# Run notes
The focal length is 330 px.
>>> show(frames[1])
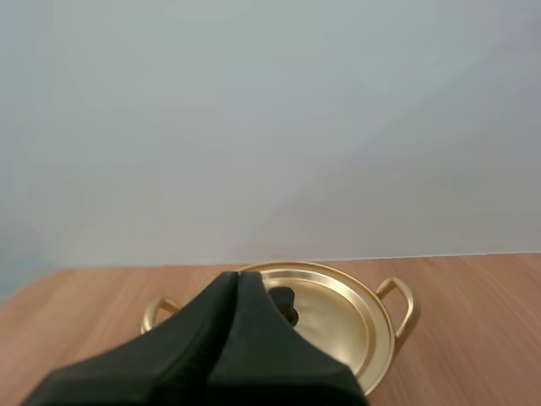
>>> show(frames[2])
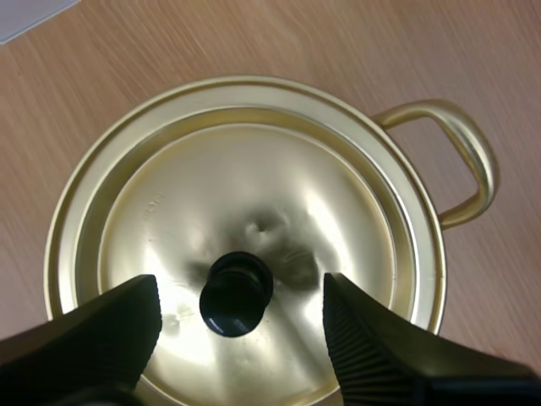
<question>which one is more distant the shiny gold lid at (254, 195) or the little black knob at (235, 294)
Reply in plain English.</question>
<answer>The shiny gold lid, it's more distant.</answer>
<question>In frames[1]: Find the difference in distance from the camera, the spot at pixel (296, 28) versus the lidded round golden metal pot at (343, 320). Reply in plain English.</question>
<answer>About 7.2 cm.</answer>
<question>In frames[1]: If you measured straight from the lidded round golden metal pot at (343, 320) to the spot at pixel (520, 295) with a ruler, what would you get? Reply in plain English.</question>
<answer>About 25.6 cm.</answer>
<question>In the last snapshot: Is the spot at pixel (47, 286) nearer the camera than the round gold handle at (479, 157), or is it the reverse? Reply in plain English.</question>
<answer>The round gold handle at (479, 157), I think.</answer>
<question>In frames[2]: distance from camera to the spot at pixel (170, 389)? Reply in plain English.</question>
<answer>I'd say 15.0 cm.</answer>
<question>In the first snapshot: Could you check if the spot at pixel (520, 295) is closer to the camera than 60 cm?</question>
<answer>Yes</answer>
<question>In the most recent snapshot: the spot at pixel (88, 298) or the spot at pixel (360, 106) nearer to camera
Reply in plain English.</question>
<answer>The spot at pixel (88, 298) is nearer.</answer>
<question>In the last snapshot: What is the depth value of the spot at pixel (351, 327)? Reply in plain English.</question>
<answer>Close to 9.0 cm.</answer>
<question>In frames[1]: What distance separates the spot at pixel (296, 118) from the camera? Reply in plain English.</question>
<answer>38.0 cm or so.</answer>
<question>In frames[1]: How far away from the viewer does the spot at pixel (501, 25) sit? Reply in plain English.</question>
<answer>It's 34.0 cm away.</answer>
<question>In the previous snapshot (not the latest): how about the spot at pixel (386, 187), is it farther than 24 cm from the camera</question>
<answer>Yes</answer>
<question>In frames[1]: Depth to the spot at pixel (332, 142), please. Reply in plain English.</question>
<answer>Roughly 39.2 cm from the viewpoint.</answer>
